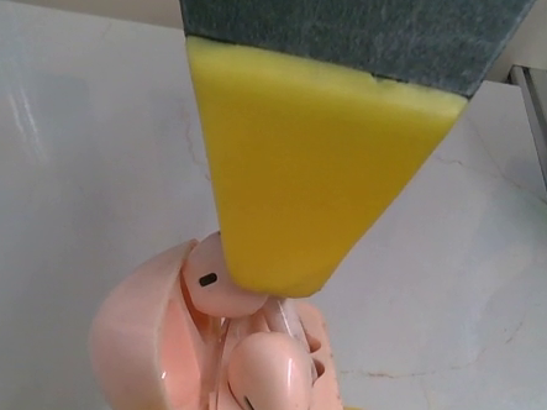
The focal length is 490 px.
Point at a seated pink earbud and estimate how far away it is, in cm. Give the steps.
Position in the image: (268, 371)
Opposite edges: (229, 382), (313, 382)
Apparent size = 313 - 229 = 84 px
Physical size ≈ 1.3 cm
Depth = focal length · physical size / apparent size = 490 · 1.3 / 84 = 7.6 cm
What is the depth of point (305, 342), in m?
0.09
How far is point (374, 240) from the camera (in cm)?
34.2
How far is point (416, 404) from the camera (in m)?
0.25
